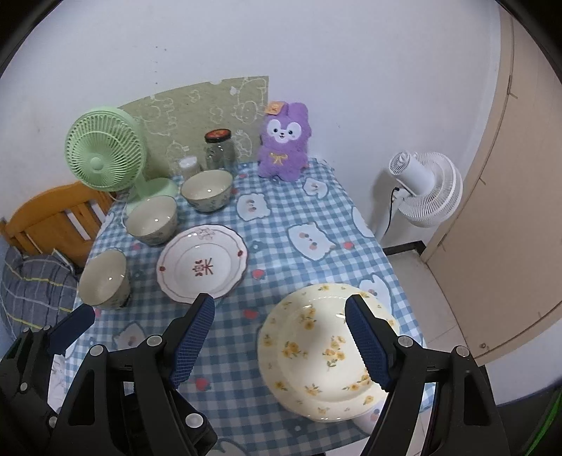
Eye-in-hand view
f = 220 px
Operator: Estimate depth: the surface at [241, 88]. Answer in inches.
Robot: From the lens, the surface at [241, 88] is about 18.7 inches away.
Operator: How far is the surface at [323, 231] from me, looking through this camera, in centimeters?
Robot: The surface at [323, 231] appears at a camera distance of 46.5 centimeters.
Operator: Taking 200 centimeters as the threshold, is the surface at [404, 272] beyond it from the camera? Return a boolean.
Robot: false
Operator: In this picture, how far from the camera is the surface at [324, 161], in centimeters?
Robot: The surface at [324, 161] appears at a camera distance of 66.3 centimeters.
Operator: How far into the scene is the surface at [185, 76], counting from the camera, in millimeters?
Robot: From the viewpoint of this photo, the surface at [185, 76] is 406 millimeters away.
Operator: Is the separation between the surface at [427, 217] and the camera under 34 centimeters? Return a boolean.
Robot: false
